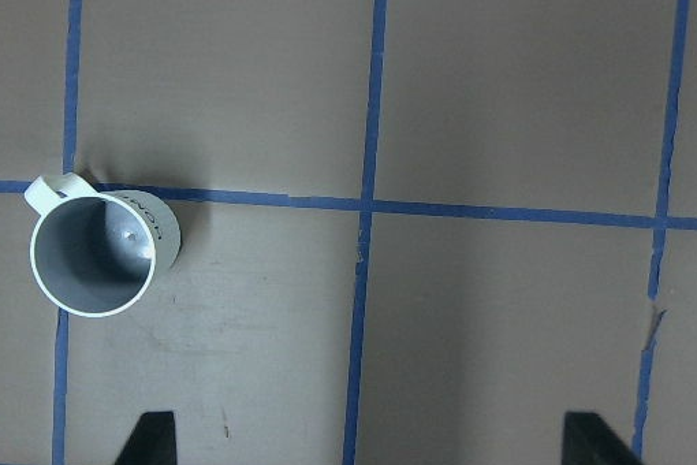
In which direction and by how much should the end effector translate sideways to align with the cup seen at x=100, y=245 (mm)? From here, 191 mm to the left.
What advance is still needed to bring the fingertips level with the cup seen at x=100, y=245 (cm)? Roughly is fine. Approximately 36 cm.
